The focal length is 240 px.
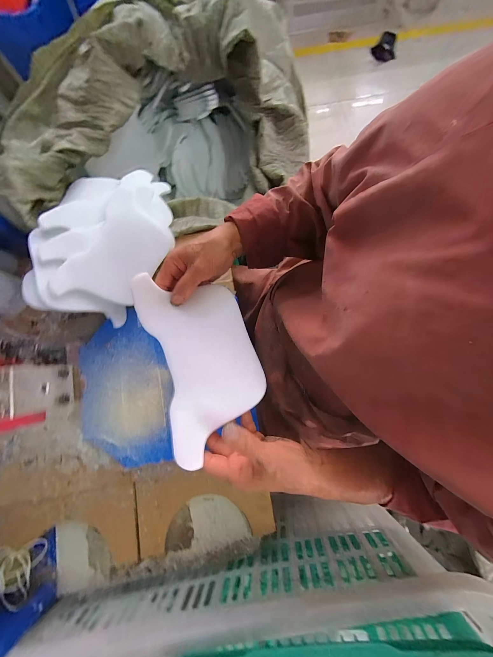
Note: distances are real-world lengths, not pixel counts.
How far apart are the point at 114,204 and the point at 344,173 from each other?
16.06 inches

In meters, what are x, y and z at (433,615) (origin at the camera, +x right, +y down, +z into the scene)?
(0.223, 0.343, 0.290)

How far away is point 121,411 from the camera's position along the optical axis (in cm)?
45.5

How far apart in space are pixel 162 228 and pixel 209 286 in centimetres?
25.3

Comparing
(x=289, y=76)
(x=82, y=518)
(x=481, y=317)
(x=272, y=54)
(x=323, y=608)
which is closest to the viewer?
(x=481, y=317)

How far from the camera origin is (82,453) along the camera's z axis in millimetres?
452

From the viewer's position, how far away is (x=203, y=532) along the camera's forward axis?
434mm

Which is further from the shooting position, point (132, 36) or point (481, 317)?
point (132, 36)

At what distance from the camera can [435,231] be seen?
18.0 cm

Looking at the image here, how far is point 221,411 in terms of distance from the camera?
0.305 meters

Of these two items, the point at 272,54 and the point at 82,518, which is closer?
the point at 82,518

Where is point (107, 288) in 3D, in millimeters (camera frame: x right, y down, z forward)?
(-256, -74, 444)

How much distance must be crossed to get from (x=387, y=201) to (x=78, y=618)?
76.2cm

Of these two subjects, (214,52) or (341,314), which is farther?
(214,52)

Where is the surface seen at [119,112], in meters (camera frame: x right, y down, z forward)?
(-0.276, -0.470, 0.525)

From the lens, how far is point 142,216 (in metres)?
0.485

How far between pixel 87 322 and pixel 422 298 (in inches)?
22.95

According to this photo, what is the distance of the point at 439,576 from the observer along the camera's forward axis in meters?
0.309

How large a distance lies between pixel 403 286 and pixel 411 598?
0.384m

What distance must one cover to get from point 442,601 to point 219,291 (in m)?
0.477

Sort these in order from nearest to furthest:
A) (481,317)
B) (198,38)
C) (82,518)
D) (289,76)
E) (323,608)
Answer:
(481,317) → (323,608) → (82,518) → (198,38) → (289,76)

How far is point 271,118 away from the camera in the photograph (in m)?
0.650

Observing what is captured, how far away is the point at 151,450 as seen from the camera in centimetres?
44.9
